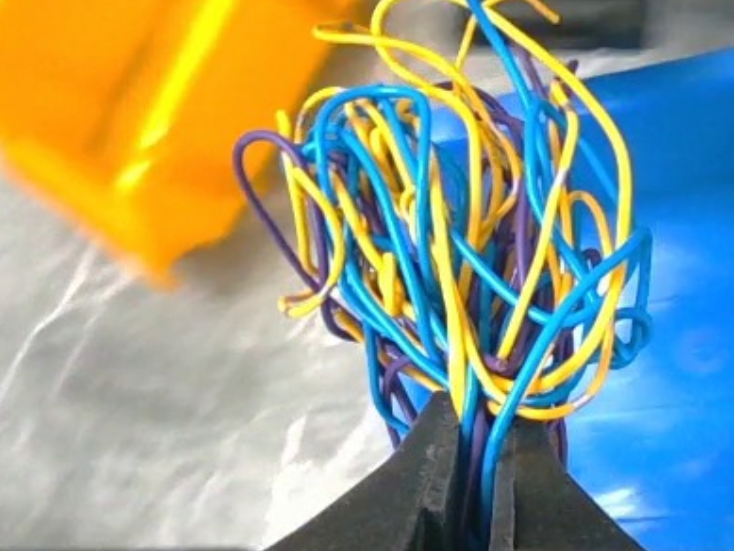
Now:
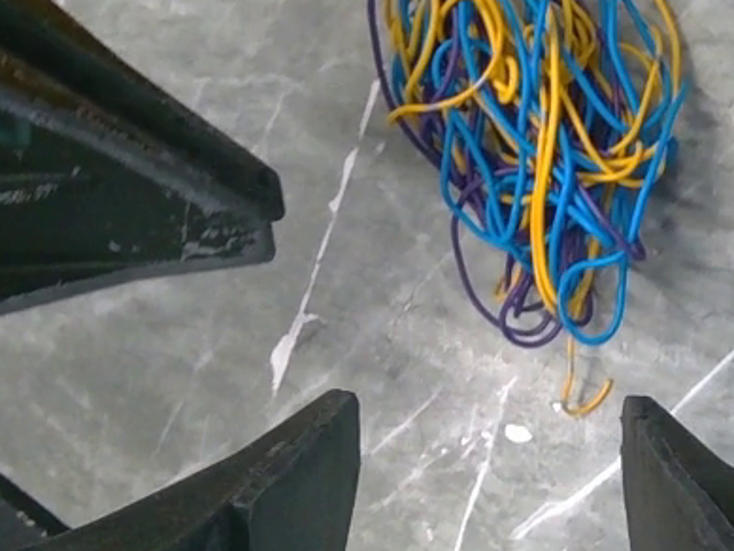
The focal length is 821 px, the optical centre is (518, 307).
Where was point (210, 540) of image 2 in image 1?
on the gripper
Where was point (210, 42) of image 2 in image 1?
[174, 406]
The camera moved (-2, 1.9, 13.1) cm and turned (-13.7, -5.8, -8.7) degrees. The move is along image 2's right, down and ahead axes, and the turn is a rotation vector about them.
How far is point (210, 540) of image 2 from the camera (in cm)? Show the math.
Same point in image 1: it moves with the camera, so can't triangulate
Depth by eye: about 8.0 cm
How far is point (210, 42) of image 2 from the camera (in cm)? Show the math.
Same point in image 1: (174, 406)
Lens distortion: small
Without the rotation = (174, 406) rotated by (13.7, 5.8, 8.7) degrees = (270, 164)
Parallax in y = 164 - 42 = 122 px
Pixels from centre = 164 - 307 = -143 px
Depth = (focal length * move down - pixels from centre * move ahead) / parallax = (821 * 1.9 - (-143) * 13.1) / 122 = (1559.9 - (-1873.3)) / 122 = 3433.2 / 122 = 28.1 cm
